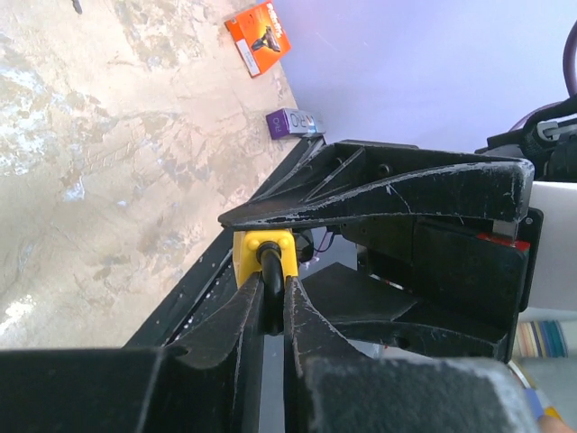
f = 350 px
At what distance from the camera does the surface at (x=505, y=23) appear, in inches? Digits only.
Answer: 24.6
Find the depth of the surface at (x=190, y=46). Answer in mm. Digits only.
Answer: 491
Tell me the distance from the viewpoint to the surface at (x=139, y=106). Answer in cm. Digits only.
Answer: 39.5
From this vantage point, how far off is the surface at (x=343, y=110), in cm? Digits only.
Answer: 80.3
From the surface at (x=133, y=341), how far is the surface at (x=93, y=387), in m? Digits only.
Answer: 0.353
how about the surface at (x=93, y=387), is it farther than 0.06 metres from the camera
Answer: nope
